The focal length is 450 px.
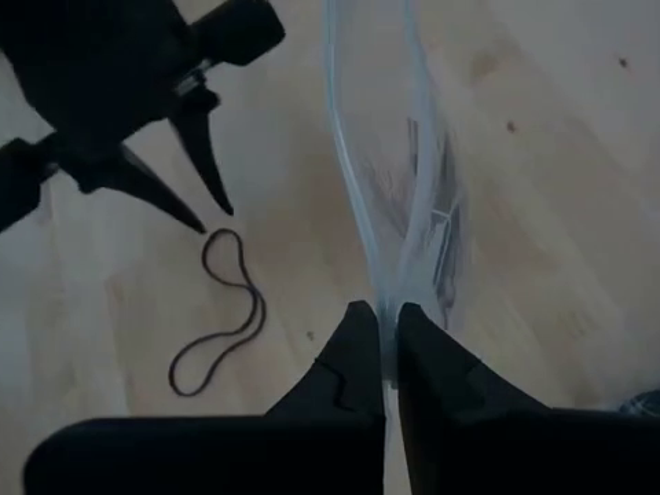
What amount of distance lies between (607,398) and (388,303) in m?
0.174

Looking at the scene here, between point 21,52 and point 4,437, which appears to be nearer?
point 21,52

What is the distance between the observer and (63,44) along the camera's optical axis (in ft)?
0.599

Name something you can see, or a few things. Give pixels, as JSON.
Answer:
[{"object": "clear plastic bag", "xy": [402, 179]}]

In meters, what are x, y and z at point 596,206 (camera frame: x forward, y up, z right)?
(0.237, 0.022, 0.143)

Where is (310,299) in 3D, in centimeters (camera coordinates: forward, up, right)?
(28.3, -3.3, -1.3)

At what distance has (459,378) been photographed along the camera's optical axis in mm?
67

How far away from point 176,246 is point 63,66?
16.9cm

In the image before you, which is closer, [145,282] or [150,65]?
[150,65]

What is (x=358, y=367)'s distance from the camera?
0.071 m

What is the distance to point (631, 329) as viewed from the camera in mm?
215

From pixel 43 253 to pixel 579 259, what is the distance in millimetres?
412

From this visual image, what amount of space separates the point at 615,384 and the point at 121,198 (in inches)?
14.40

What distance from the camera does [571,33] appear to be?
0.271 metres

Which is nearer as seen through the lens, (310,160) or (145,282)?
(310,160)

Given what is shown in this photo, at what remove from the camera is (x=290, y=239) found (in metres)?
0.301

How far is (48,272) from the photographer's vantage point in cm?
37.9

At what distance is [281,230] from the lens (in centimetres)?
30.6
